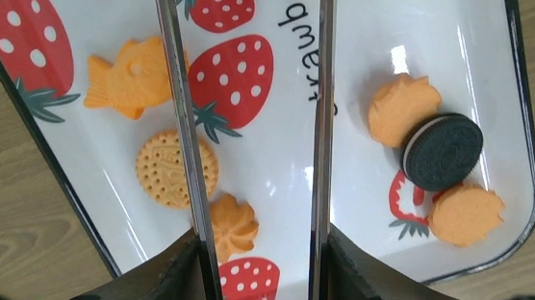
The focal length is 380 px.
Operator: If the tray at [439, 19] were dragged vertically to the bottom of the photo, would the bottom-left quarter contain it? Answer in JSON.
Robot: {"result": "no"}
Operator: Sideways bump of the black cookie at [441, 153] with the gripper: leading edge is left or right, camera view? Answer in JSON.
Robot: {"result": "right"}
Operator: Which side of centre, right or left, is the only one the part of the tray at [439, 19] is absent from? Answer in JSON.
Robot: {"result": "left"}
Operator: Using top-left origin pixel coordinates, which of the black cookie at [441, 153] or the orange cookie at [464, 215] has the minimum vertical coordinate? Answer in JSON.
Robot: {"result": "the black cookie"}
